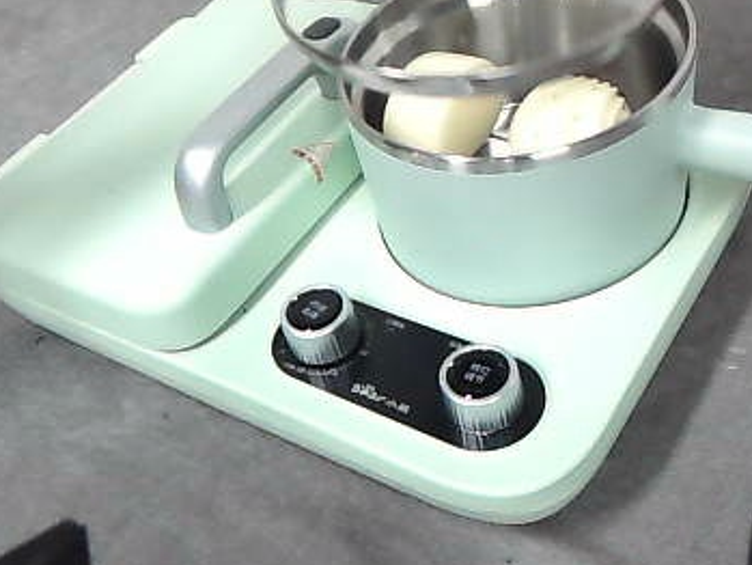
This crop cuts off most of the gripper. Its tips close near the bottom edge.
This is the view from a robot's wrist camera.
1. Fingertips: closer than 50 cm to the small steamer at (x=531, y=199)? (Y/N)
Y
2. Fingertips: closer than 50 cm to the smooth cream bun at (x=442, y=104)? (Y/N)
Y
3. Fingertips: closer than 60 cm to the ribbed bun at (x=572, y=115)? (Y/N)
Y
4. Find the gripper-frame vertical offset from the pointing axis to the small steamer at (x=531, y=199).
2.6 cm down
